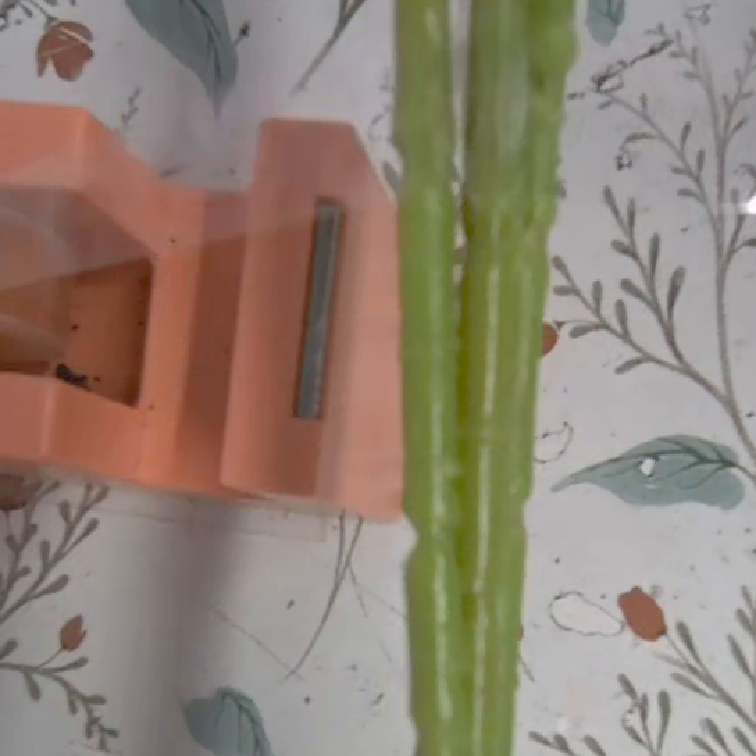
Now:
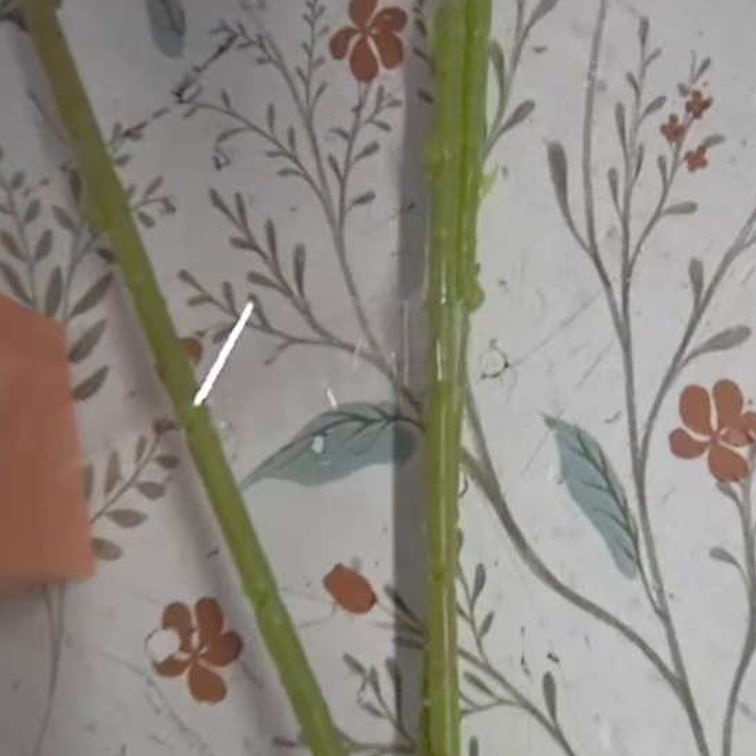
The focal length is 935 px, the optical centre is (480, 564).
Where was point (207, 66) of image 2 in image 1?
[634, 63]
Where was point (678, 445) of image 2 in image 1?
out of view
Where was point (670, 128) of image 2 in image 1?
out of view
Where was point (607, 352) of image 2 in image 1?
out of view
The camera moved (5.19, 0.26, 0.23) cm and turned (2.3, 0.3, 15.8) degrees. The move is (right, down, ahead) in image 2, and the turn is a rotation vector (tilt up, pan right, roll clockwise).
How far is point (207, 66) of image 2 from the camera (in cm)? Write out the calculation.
In image 1: (634, 63)
Lens distortion: small, but non-square pixels can throw off triangulation
Estimated depth ≈ 16.4 cm
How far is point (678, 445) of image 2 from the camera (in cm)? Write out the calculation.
In image 1: out of view, so can't triangulate
Estimated depth ≈ 15.4 cm
